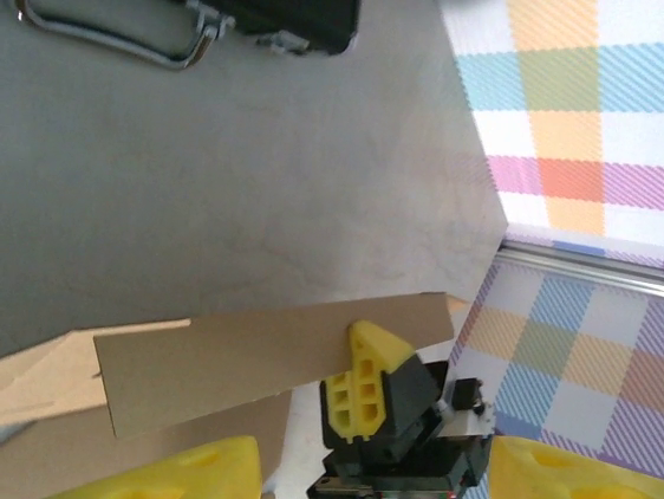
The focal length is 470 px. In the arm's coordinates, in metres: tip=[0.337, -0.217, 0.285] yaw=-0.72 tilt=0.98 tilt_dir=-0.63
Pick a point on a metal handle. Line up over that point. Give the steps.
Metal handle: at (118, 41)
Going straight down, the gripper lands: left of the picture
Offset right in the picture ~ 0.106 m
Offset up in the picture ~ 0.099 m
Picture right, in the arm's axes = (cos(yaw), sin(yaw)) = (cos(-0.72), sin(-0.72)) = (0.752, -0.659)
Picture up, in the arm's axes = (-sin(yaw), cos(yaw)) = (0.659, 0.752)
Move = offset right * picture right + offset up * picture up = 0.106 * (0.752, -0.659) + 0.099 * (0.659, 0.752) = (0.145, 0.005) m
New position = tip + move = (0.337, -0.217) + (0.145, 0.005) = (0.482, -0.212) m
Distance to move = sqrt(0.145**2 + 0.005**2) = 0.145 m
Lined up before the move (within 0.02 m)? 0.145 >= 0.02, so no
